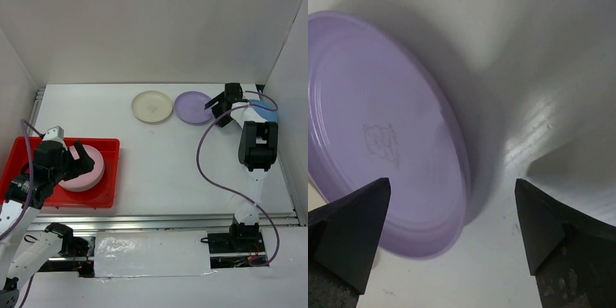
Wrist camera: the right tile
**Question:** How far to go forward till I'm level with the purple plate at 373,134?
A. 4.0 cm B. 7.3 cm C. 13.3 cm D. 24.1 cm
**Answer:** B.

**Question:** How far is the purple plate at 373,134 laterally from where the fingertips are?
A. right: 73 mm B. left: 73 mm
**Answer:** B.

